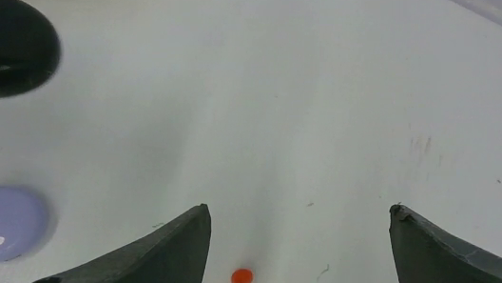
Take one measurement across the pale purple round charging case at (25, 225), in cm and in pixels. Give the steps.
Actual span ≈ 4.3 cm
Edge pixels: (25, 188), (25, 252)
Apparent span = 252 - 188 = 64 px
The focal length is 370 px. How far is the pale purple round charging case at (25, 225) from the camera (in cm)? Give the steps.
Distance = focal length × actual span / apparent span = 370 × 4.3 / 64 = 24.9 cm
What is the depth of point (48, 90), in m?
0.285
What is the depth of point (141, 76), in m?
0.314
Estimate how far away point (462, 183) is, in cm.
39.1
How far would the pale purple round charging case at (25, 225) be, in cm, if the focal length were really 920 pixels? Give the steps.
Distance = focal length × actual span / apparent span = 920 × 4.3 / 64 = 61.8 cm
